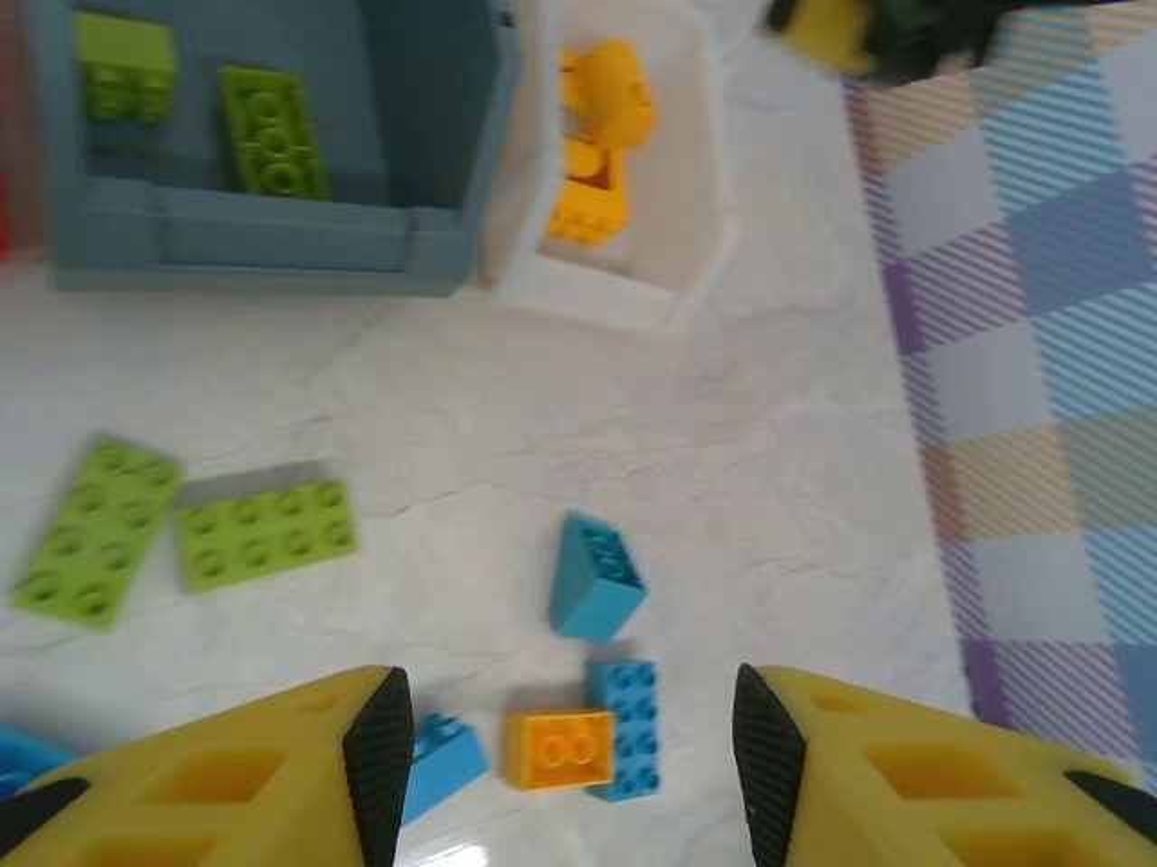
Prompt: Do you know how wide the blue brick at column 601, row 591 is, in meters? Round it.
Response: 0.05 meters

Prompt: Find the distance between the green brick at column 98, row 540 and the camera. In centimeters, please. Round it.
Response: 25 centimeters

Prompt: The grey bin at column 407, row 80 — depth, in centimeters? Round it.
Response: 32 centimeters

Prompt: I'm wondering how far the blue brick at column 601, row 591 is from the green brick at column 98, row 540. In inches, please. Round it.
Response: 8 inches

